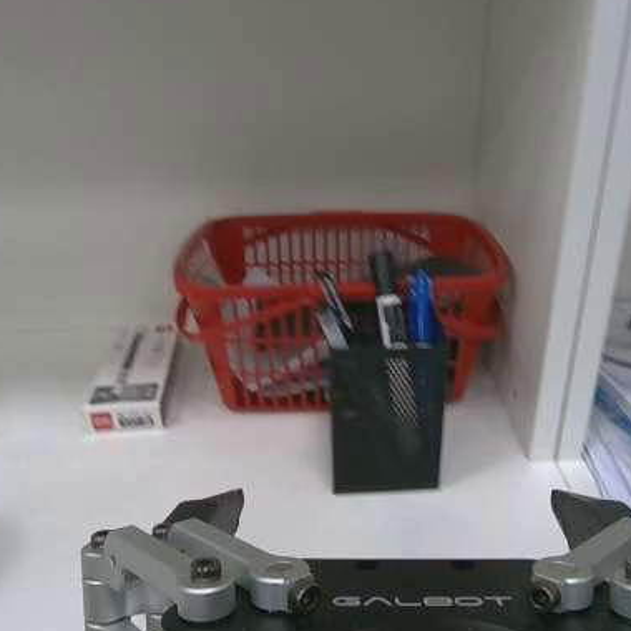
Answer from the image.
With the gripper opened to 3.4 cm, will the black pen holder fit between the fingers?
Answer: no
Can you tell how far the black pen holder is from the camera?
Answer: roughly 40.3 cm
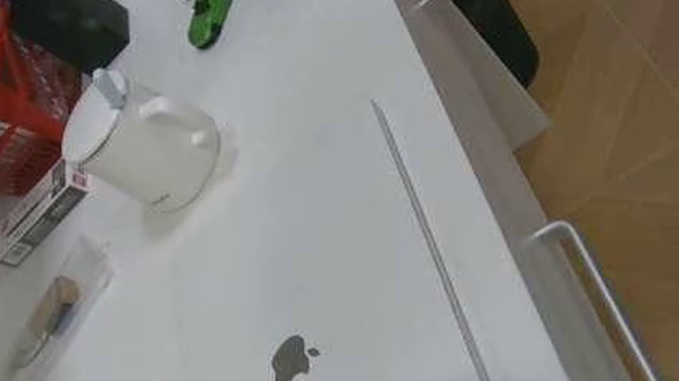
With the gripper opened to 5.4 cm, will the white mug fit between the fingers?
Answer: no
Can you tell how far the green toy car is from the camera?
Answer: roughly 61.4 cm
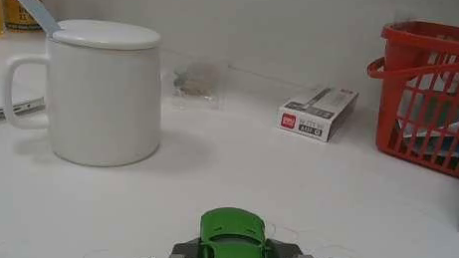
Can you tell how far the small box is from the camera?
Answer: roughly 40.8 cm
